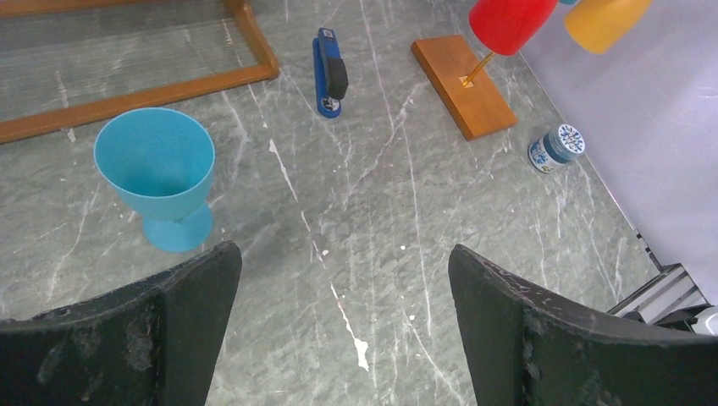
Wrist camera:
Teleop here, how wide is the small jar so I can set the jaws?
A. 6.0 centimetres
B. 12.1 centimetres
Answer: A
